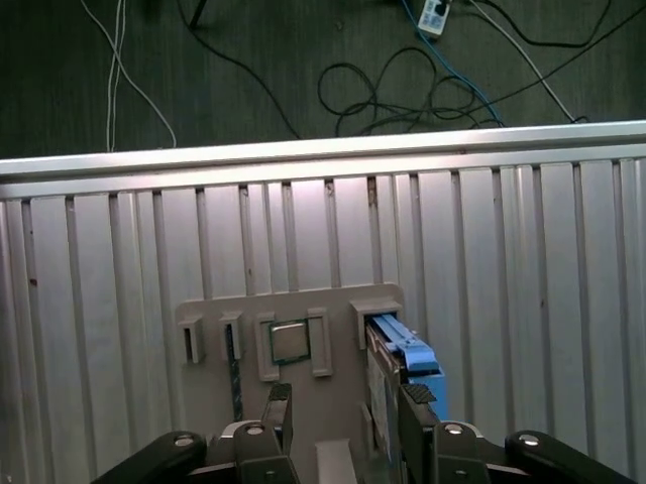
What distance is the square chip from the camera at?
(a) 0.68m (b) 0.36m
(b) 0.36m
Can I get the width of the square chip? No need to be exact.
0.03m
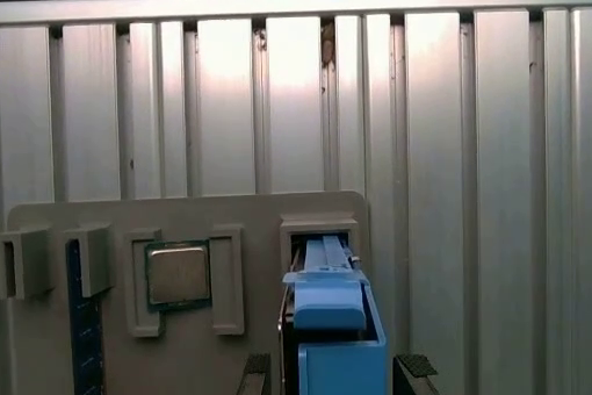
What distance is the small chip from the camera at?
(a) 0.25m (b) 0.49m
(a) 0.25m
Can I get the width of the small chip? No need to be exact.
0.03m
